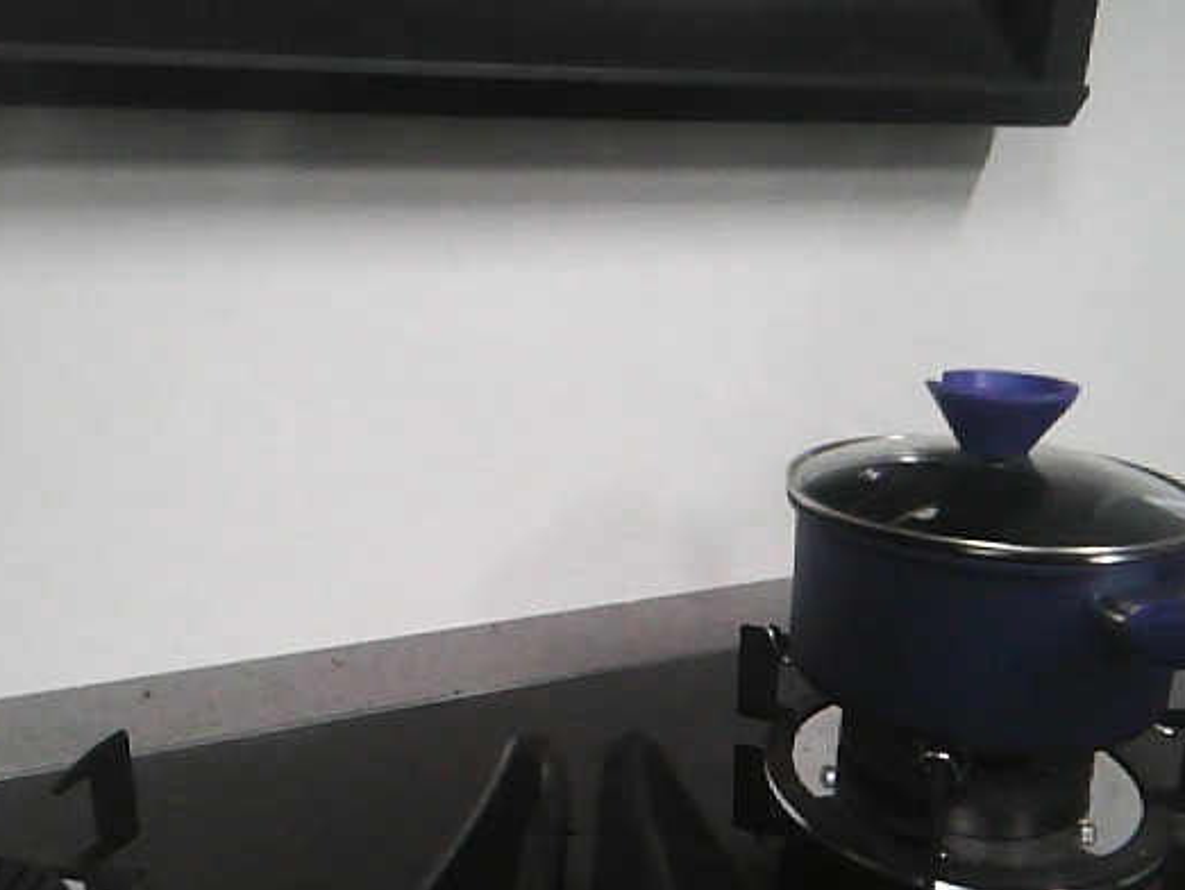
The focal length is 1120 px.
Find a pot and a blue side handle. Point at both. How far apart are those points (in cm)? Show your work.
Pot: at (990, 580), depth ≈ 41.3 cm
Blue side handle: at (1179, 634), depth ≈ 38.0 cm
Gap in the image plane ≈ 5.4 cm
Depth gap = 41.3 - 38.0 = 3.3 cm
Straight-line distance = √(gap in the image plane² + depth gap²) = √(5.4² + 3.3²) = 6.3 cm
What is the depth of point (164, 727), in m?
0.581
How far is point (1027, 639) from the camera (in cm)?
41.9
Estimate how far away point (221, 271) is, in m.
0.586
